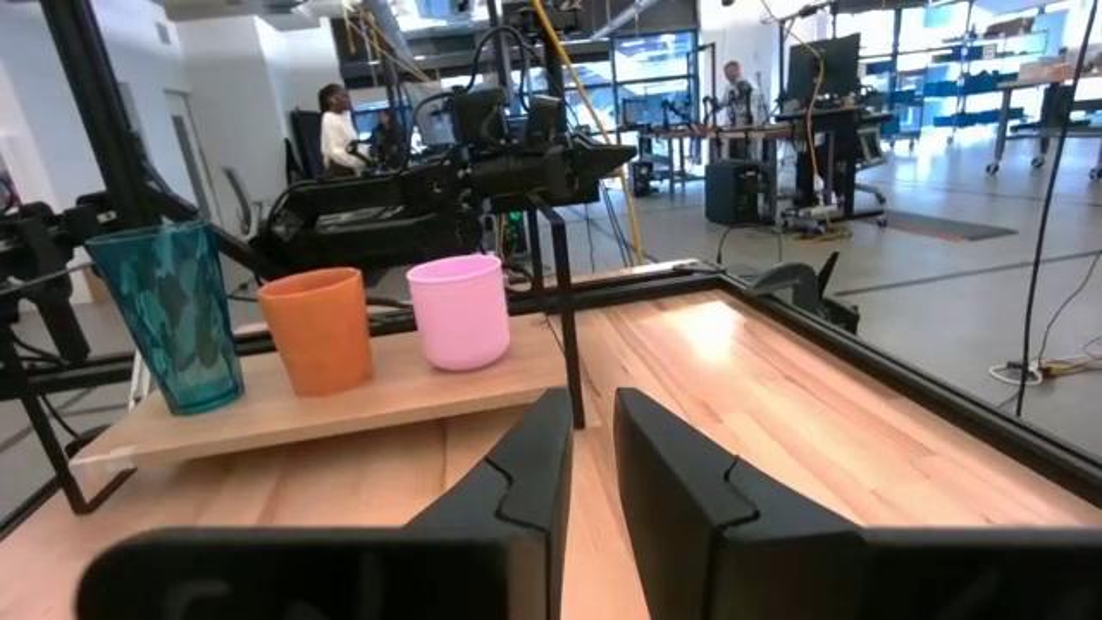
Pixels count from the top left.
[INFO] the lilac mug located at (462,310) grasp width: 0.083 metres.
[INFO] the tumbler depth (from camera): 0.458 metres.
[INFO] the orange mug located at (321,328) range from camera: 0.466 metres.
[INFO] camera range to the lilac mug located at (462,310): 0.481 metres.
